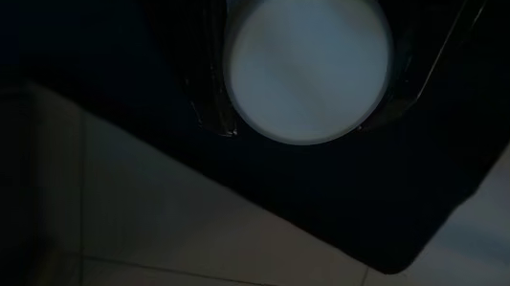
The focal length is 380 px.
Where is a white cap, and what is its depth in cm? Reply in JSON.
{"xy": [307, 56], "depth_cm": 6.9}
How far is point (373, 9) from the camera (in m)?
0.066
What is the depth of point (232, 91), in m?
0.074
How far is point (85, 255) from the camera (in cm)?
83.3
